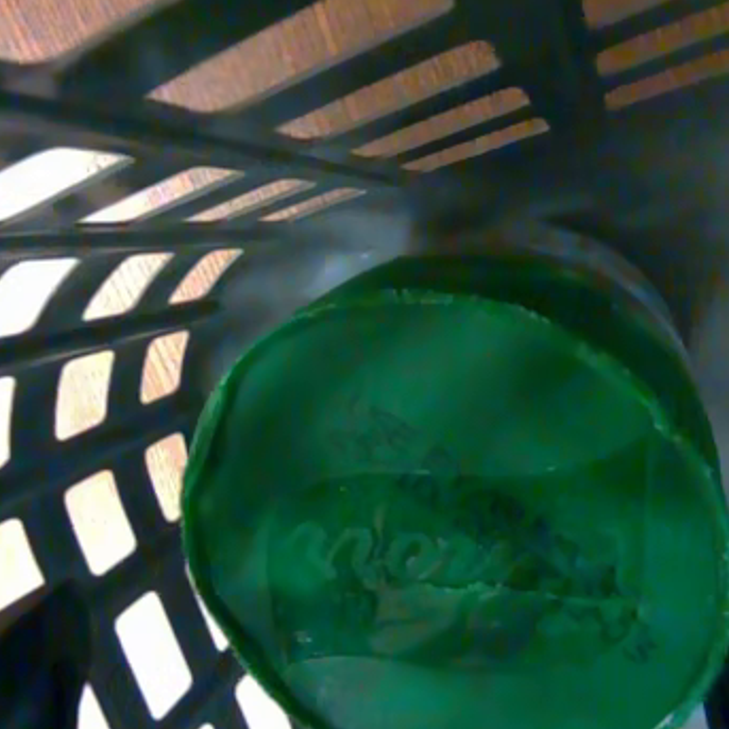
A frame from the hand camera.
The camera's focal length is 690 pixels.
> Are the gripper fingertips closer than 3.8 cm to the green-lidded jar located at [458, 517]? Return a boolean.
true
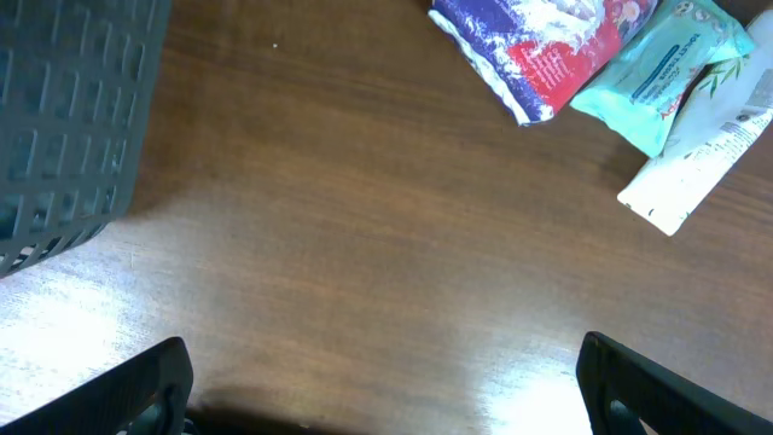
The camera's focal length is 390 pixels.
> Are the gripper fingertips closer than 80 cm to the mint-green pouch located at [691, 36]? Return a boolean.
true
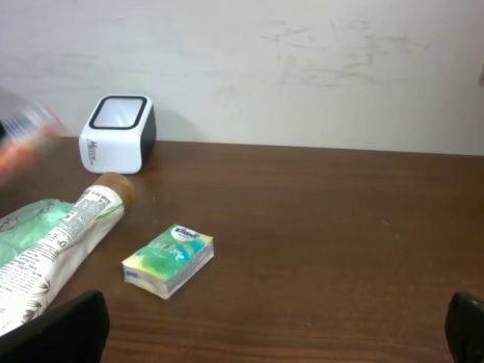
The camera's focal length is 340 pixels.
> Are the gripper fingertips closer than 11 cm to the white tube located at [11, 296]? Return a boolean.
false
